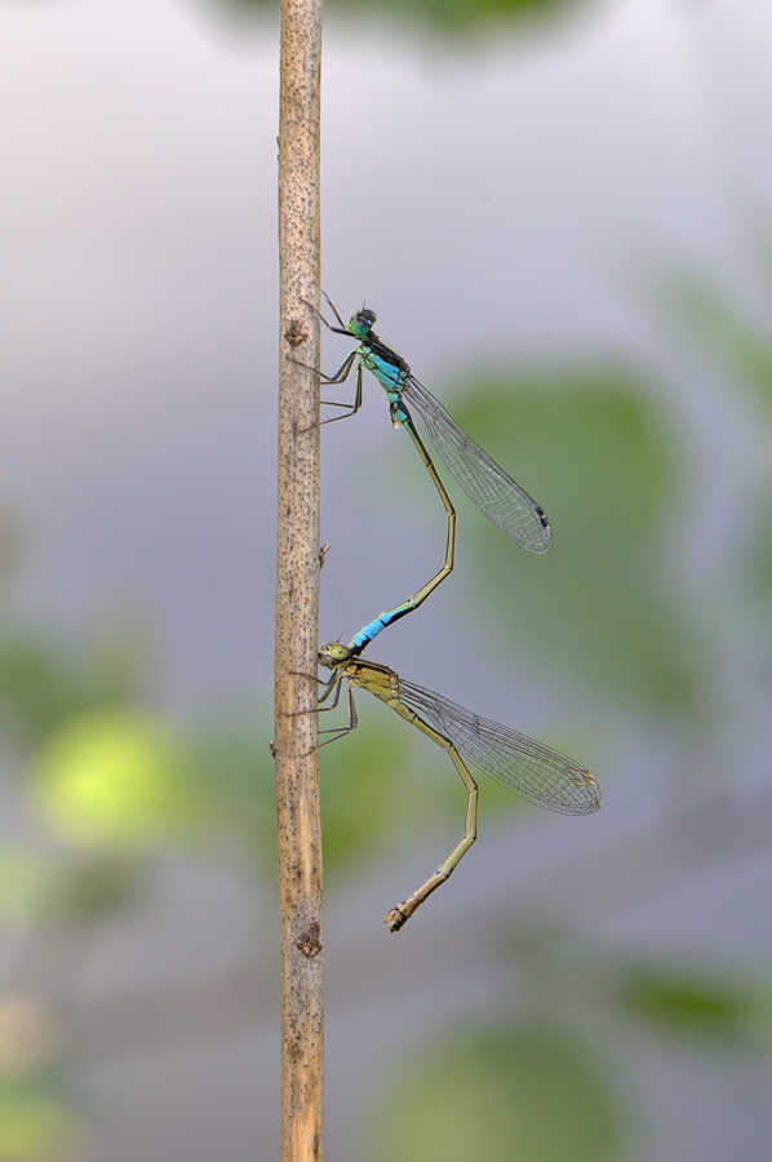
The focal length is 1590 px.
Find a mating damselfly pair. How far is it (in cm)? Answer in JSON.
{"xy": [412, 699], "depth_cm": 12.6}
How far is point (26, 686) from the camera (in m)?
0.12
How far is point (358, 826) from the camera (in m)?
0.11
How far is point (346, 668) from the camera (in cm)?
11.9
